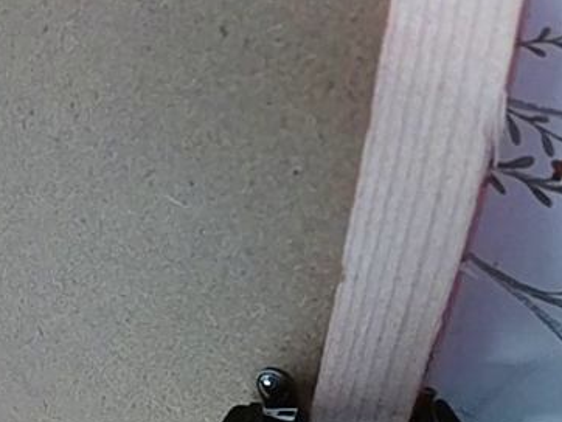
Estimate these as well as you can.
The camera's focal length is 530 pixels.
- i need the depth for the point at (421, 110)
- about 2.8 in
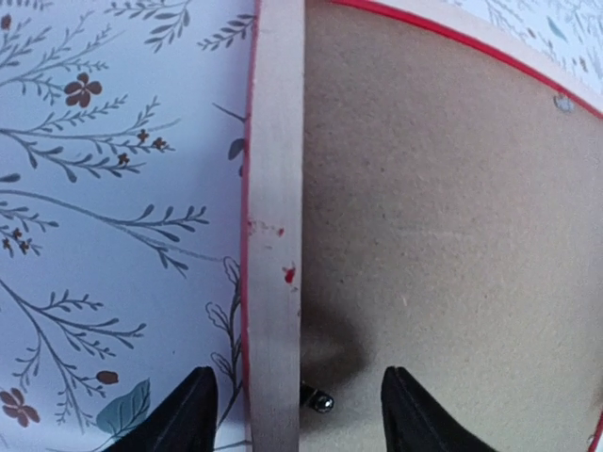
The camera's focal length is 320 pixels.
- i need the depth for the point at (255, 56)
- about 4.1 in
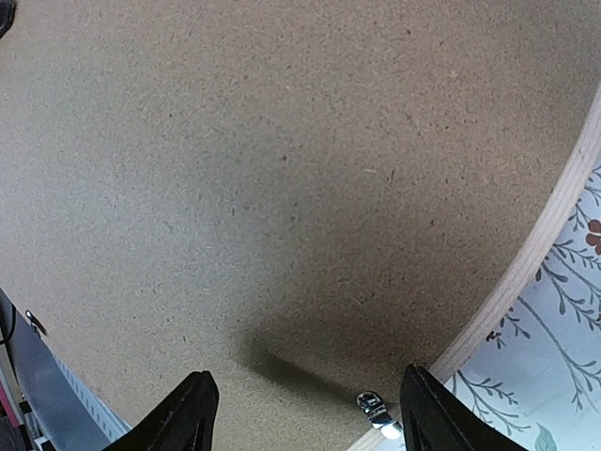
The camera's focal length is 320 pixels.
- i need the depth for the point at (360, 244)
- about 4.0 in
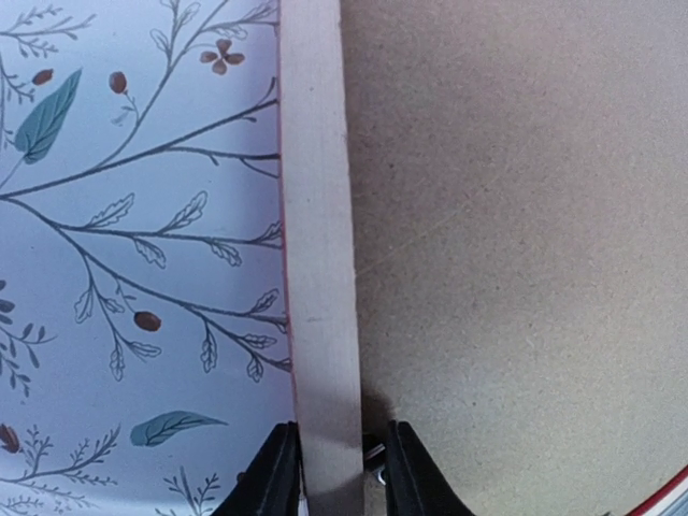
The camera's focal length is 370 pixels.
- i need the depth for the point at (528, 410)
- about 4.5 in
